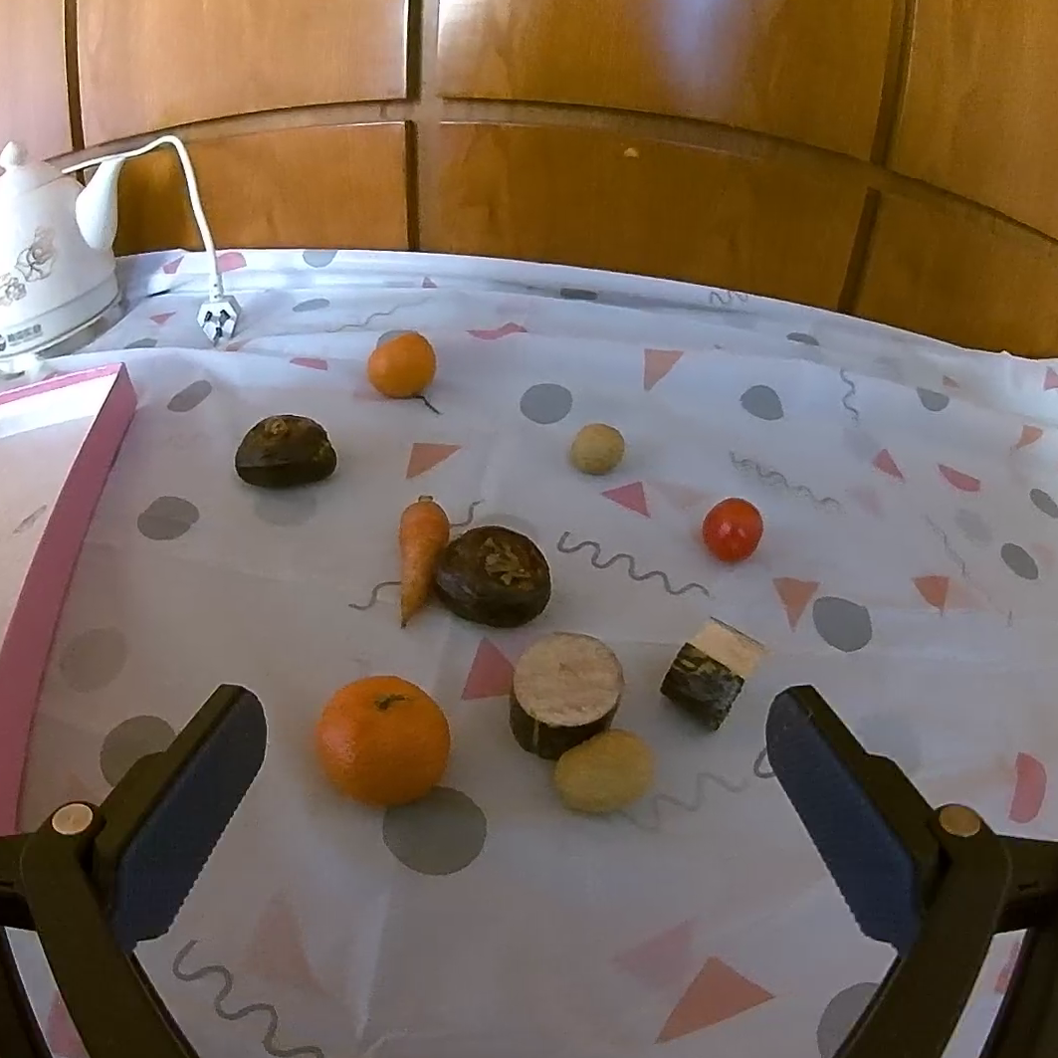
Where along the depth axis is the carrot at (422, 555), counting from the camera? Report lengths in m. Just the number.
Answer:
0.235
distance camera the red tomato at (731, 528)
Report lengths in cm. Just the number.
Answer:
25.1
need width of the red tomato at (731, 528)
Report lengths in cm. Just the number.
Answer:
2.9
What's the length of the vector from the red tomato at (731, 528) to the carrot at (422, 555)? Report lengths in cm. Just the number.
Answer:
13.0
